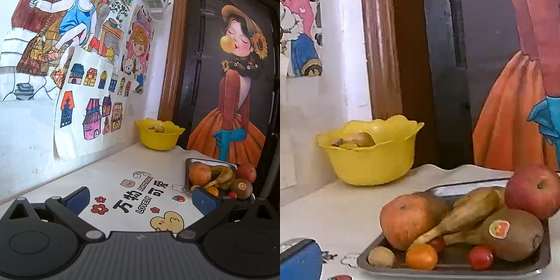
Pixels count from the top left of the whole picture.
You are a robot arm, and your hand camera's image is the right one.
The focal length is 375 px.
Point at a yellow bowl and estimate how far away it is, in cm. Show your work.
Pixel: (371, 153)
Edges: (327, 158), (414, 146)
Apparent span = sqrt((414 - 327)^2 + (158 - 146)^2) = 88 px
True span ≈ 17.7 cm
Distance from the camera = focal length * true span / apparent span = 375 * 17.7 / 88 = 75.4 cm
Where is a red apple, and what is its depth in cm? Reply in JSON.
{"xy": [533, 191], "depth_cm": 41.1}
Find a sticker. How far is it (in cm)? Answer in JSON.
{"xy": [498, 229], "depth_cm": 37.5}
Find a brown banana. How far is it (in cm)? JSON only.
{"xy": [462, 216], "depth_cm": 41.2}
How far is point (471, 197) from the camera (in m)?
0.44
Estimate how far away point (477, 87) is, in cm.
104.5
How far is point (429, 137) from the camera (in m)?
1.03
